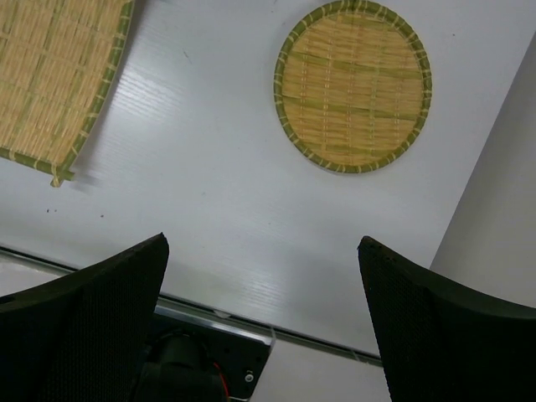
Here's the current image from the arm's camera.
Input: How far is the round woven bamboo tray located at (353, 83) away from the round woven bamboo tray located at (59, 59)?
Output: roughly 11.5 in
